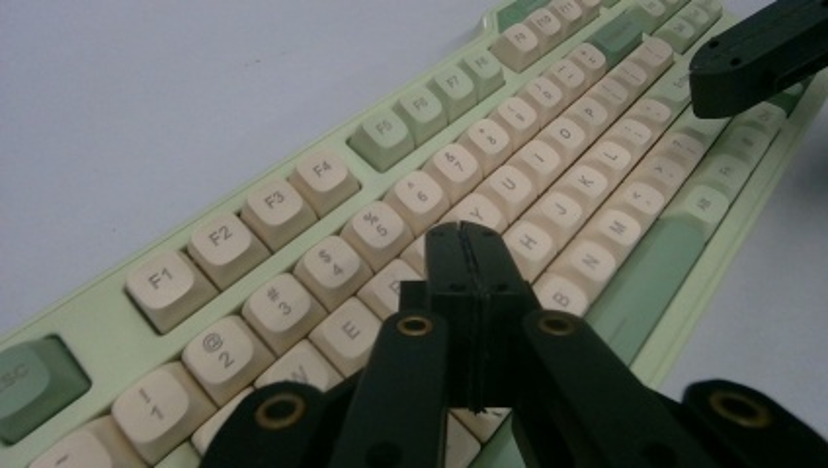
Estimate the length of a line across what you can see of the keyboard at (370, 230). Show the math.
Actual size ~ 26.8 cm
Opposite edges: (97, 279), (789, 155)
Apparent size = sqrt((789 - 97)**2 + (279 - 155)**2) = 703 px
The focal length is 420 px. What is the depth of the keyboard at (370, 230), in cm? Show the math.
Depth = focal length * actual size / apparent size = 420 * 26.8 / 703 = 16.0 cm
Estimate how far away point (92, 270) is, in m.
0.155
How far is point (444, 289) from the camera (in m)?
0.076
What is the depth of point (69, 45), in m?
0.219
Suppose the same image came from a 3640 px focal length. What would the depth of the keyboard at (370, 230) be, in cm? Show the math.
Depth = focal length * actual size / apparent size = 3640 * 26.8 / 703 = 138.8 cm
